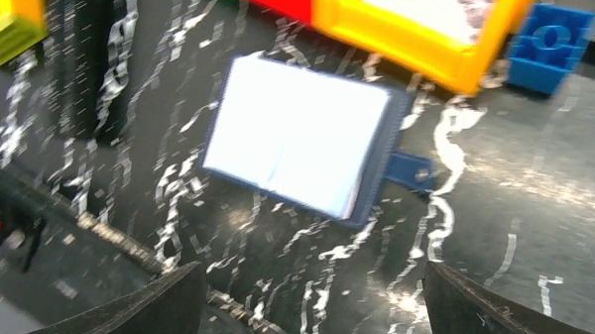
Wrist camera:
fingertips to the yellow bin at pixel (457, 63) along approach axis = 5.3 inches
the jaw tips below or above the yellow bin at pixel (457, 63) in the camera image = below
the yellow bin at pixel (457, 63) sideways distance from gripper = right by 3.2 inches
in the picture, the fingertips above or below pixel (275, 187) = below
